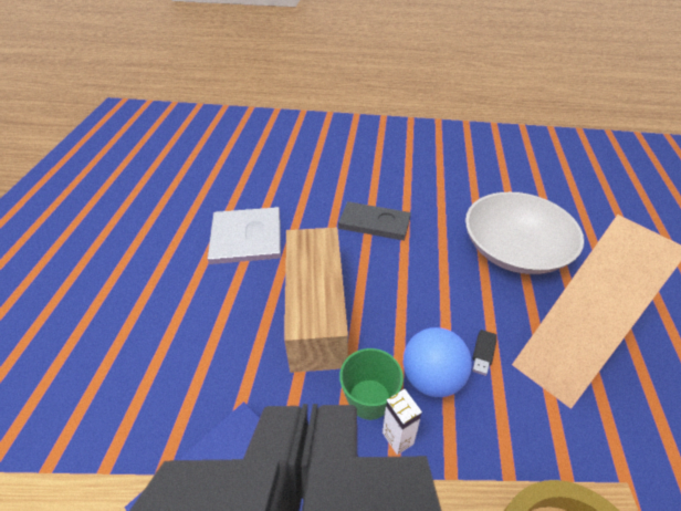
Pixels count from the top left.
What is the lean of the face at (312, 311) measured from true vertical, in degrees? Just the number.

90

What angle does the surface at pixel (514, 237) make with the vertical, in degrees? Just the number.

90

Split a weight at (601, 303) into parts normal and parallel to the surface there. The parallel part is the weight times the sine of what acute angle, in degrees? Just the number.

46

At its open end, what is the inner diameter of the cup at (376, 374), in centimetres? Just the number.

5

